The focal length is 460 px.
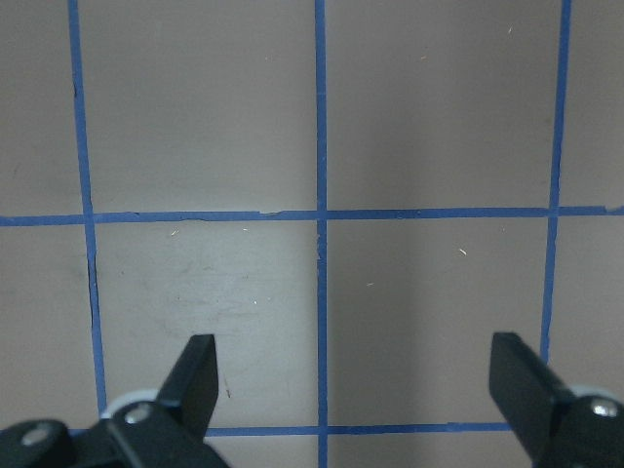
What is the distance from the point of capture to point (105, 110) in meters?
0.454

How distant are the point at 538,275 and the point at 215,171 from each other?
35.4 cm

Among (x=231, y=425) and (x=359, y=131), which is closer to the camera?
(x=359, y=131)

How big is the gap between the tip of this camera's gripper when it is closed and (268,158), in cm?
33.0

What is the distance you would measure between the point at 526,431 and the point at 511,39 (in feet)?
1.416

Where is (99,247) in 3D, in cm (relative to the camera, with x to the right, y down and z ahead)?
(-22.8, 1.5, 47.2)

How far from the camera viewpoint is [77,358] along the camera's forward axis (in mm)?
488

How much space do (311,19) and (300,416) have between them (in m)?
0.414

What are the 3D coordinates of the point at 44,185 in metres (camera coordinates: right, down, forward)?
(-0.280, -0.048, 0.463)

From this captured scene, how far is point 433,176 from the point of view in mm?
467

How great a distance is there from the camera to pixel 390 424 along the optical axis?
50.3 cm

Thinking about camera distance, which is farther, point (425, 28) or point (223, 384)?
point (223, 384)

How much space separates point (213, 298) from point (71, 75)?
0.863ft

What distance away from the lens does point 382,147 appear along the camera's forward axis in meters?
0.462

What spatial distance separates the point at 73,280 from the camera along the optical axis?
0.477 m

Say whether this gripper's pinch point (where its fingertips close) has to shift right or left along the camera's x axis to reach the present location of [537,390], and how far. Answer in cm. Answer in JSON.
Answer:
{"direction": "right", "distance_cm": 4.2}

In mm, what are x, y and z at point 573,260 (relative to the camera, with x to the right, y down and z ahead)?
(268, 30, 480)

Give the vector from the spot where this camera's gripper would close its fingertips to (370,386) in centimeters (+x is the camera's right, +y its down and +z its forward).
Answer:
(4.3, 12.9, 33.8)

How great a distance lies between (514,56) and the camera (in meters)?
0.451

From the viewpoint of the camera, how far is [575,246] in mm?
478

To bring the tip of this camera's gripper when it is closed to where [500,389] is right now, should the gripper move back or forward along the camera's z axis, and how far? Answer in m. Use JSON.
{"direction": "back", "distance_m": 0.023}

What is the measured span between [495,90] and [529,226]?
0.144 metres

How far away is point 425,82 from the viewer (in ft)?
1.489

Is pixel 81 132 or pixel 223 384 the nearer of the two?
pixel 81 132

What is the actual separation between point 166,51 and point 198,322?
0.277 meters
